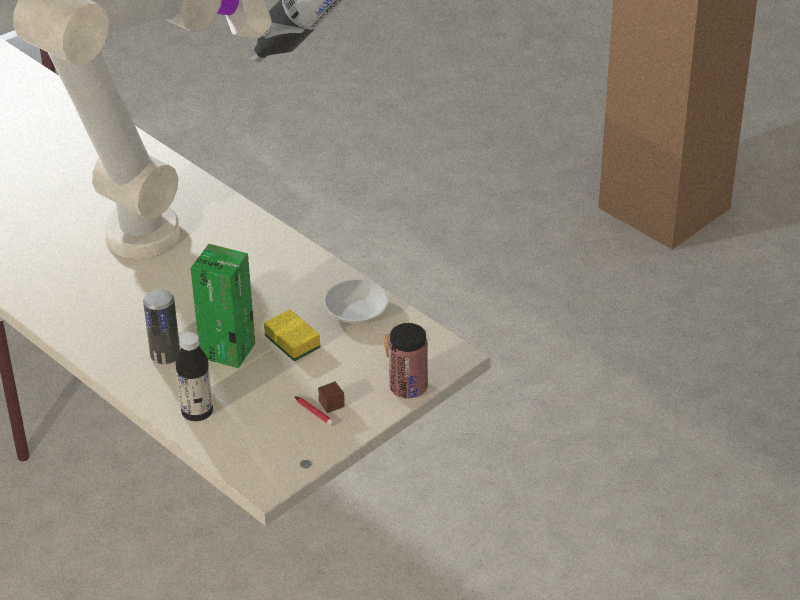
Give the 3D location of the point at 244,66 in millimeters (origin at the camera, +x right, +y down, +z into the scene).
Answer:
(-465, -698, 5711)

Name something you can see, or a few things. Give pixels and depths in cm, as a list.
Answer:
- bowl [356, 300]: 344.1 cm
- sponge [292, 335]: 332.9 cm

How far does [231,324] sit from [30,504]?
51.77 inches

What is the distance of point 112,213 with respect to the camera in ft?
11.784

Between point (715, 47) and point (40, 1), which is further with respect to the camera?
point (715, 47)

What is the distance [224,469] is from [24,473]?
143.8 cm

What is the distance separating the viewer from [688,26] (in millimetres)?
4593

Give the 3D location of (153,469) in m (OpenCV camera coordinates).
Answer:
(-0.573, 0.394, 4.441)

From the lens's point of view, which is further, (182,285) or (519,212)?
(519,212)

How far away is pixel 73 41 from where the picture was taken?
313.1 cm

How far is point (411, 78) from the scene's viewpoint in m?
5.653

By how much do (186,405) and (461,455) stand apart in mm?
1377

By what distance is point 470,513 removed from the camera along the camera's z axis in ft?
14.188

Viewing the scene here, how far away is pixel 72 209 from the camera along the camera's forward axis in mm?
3660

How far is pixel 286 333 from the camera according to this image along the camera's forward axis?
333.3cm

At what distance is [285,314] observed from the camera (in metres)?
3.371

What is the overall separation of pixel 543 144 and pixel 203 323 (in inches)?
90.44

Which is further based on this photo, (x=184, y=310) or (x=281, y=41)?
(x=281, y=41)
